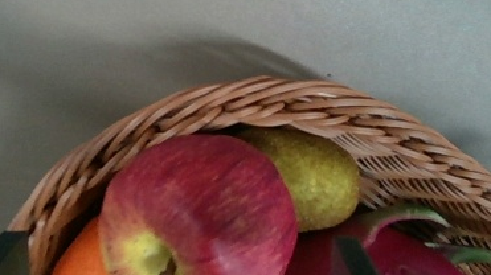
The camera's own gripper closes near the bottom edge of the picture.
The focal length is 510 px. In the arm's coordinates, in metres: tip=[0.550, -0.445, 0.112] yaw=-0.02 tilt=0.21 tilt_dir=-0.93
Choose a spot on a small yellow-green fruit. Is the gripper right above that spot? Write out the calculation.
Small yellow-green fruit: pixel (319, 172)
Going straight down, the gripper lands at: (180, 262)
Offset right in the picture: about 0.064 m
Offset up in the picture: about 0.002 m
Picture right, in the arm's axes = (cos(yaw), sin(yaw)) = (cos(-0.02), sin(-0.02)) = (1.000, -0.020)
Picture up, in the arm's axes = (-sin(yaw), cos(yaw)) = (0.020, 1.000)
Move = offset right * picture right + offset up * picture up = 0.064 * (1.000, -0.020) + 0.002 * (0.020, 1.000) = (0.064, 0.001) m
New position = tip + move = (0.550, -0.445) + (0.064, 0.001) = (0.614, -0.444) m
Length of the move = sqrt(0.064^2 + 0.001^2) = 0.064 m
Lined up (within 0.02 m)? 0.064 >= 0.02, so no
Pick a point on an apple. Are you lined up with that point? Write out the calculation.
Apple: pixel (199, 224)
Going straight down, the gripper lands at: (180, 262)
Offset right in the picture: about 0.007 m
Offset up in the picture: about 0.012 m
Picture right, in the arm's axes = (cos(yaw), sin(yaw)) = (cos(-0.02), sin(-0.02)) = (1.000, -0.020)
Picture up, in the arm's axes = (-sin(yaw), cos(yaw)) = (0.020, 1.000)
Move = offset right * picture right + offset up * picture up = 0.007 * (1.000, -0.020) + 0.012 * (0.020, 1.000) = (0.007, 0.012) m
New position = tip + move = (0.550, -0.445) + (0.007, 0.012) = (0.557, -0.433) m
Length of the move = sqrt(0.007^2 + 0.012^2) = 0.014 m
Lined up (within 0.02 m)? 0.014 < 0.02, so yes
